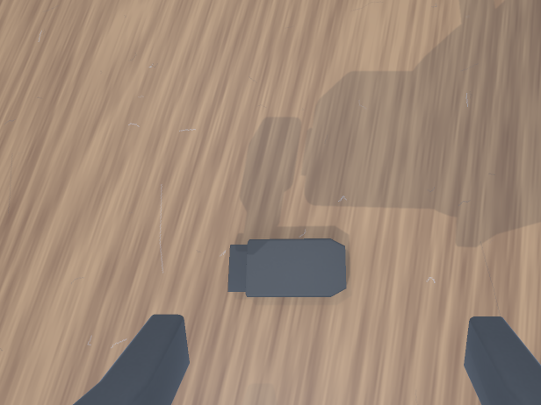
**Question:** I need to point straight at point (x=479, y=125). How much left/right, how much up/down?
**Answer:** To center point (x=479, y=125) on the tool axis, the gripper moves 7 centimeters to the right and 5 centimeters up.

**Question:** Estimate the sideways and vertical offset of point (x=91, y=345) from the gripper's line of sight.
**Answer:** For a straight-on approach to point (x=91, y=345), shift the end effector 9 centimeters to the left and 4 centimeters down.

**Question:** What's the straight-line gap from fingertip to the plug?
**Answer:** The plug lies roughly 5 centimeters from the fingertips.

**Question:** Identify whether point (x=364, y=280) is left or right of the gripper in the image.
**Answer:** In this image, point (x=364, y=280) sits on the gripper's right.

**Question:** Along the tool's pointing axis, how far past the tip is point (x=91, y=345)?
**Answer:** Along the gripper's pointing direction, point (x=91, y=345) lies ahead of the fingertips by 4 centimeters.

**Question:** How far in front of the tool tip does point (x=479, y=125) sit along the gripper's pointing direction, ignoring sideways offset?
**Answer:** The forward distance from the fingertips along the tool axis to point (x=479, y=125) is 8 centimeters.

